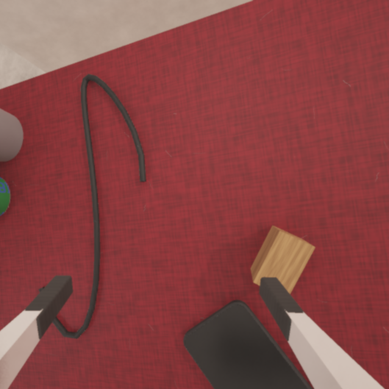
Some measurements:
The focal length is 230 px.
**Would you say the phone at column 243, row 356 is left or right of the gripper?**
right

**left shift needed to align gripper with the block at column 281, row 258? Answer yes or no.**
No.

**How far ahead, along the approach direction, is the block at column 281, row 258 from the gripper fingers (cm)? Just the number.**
4.1

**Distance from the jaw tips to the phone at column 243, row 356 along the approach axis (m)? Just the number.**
0.052

